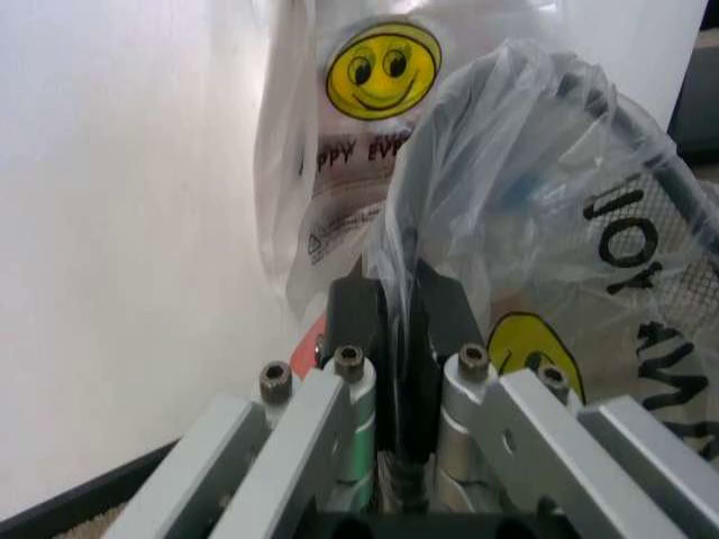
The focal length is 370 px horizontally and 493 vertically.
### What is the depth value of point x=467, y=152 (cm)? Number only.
14.4

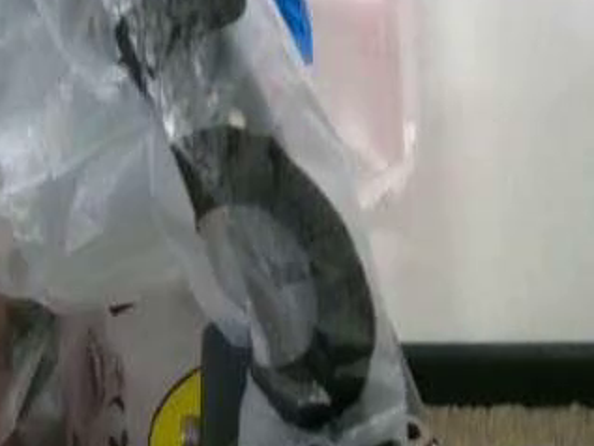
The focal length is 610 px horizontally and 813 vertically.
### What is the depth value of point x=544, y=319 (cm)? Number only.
47.2

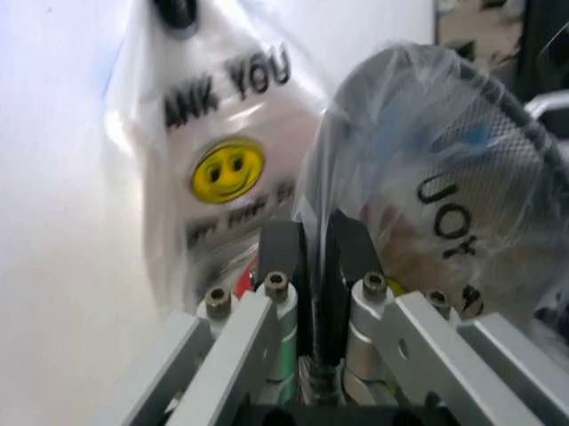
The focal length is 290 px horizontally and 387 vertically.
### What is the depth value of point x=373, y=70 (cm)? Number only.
14.0

